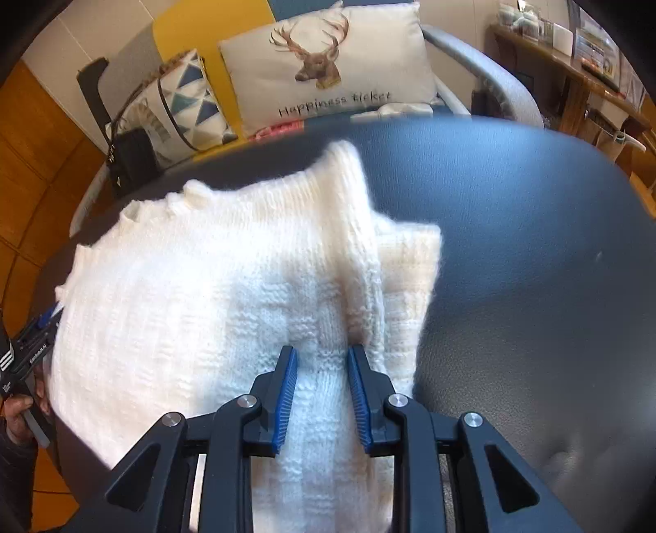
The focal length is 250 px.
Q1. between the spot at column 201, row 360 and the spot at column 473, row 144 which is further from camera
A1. The spot at column 473, row 144.

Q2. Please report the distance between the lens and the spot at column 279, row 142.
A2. 231 mm.

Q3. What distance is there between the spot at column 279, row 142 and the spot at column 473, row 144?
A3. 192 mm.

